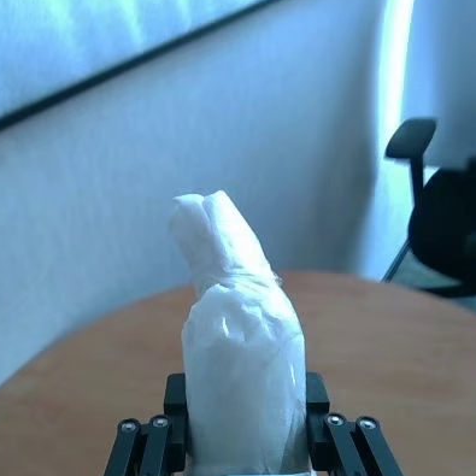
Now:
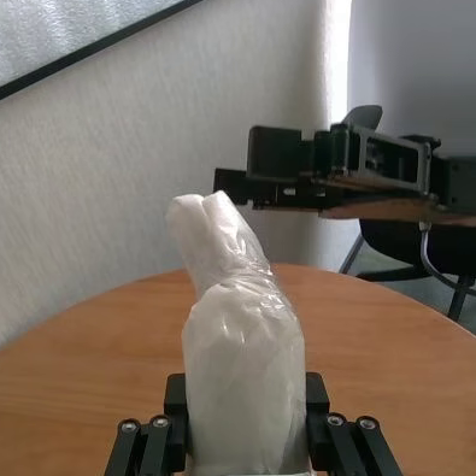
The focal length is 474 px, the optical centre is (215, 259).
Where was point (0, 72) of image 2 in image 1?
[78, 68]
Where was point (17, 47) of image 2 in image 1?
[96, 44]
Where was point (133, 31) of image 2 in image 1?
[202, 34]
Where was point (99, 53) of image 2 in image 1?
[168, 54]
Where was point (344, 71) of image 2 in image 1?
[397, 83]
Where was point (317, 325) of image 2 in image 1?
[384, 339]
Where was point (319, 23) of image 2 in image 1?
[377, 33]
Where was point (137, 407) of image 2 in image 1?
hidden
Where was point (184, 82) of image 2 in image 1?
[246, 87]
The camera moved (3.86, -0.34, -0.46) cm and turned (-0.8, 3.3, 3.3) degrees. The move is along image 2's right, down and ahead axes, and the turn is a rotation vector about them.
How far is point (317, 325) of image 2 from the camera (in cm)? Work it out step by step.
Same point in image 1: (384, 339)
Lens distortion: small
With the camera's turn undone = (384, 339) rotated by (0.8, -3.3, -3.3) degrees = (358, 322)
Parallax in x = 358 - 317 = 41 px
Pixels from centre = 358 - 215 = 143 px
Depth = (focal length × move right - pixels from centre × move ahead) / parallax = (474 × 3.86 - 143 × (-0.46)) / 41 = (1829.64 - (-65.78)) / 41 = 1895.42 / 41 = 46.2 cm
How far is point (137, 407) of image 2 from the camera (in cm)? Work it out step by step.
Same point in image 1: hidden, so can't triangulate
Estimated depth ≈ 42.8 cm
